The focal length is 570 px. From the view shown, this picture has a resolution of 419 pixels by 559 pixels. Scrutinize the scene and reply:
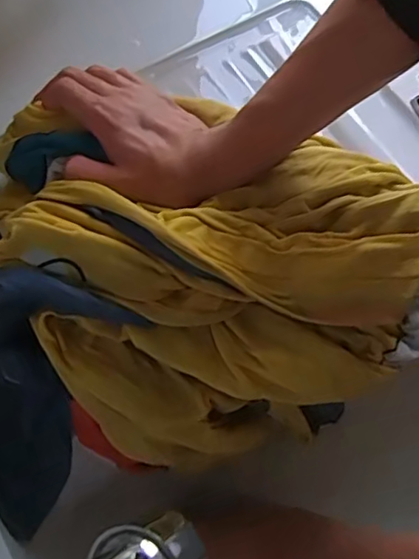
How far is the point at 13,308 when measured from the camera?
336 millimetres

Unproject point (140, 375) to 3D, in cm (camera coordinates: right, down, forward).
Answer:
(-4.4, 6.1, 36.0)

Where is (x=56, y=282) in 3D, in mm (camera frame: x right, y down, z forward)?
(-91, 2, 335)

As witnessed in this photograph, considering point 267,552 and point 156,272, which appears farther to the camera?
point 267,552

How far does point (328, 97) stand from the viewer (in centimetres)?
34.6

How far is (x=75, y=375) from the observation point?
34.7 cm

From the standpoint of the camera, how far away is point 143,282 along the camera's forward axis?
1.124 feet

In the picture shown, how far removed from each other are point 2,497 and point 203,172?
0.841 ft

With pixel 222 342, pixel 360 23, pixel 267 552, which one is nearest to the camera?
pixel 360 23

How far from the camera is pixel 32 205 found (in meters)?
0.357

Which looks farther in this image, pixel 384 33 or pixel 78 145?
pixel 78 145

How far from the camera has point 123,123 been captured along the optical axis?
37.0 centimetres

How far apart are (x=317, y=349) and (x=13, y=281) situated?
0.645 ft

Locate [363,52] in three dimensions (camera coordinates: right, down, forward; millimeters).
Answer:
(85, -127, 328)

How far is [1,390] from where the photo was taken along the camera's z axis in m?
0.404

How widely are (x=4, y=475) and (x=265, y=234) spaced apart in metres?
0.241

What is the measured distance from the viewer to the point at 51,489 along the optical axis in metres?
0.388

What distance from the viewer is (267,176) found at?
0.395 meters

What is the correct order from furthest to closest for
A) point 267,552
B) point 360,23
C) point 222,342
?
point 267,552 → point 222,342 → point 360,23

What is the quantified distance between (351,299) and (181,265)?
112 millimetres

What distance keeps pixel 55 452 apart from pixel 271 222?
0.220m

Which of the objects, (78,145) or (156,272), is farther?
(78,145)

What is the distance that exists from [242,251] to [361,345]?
106mm
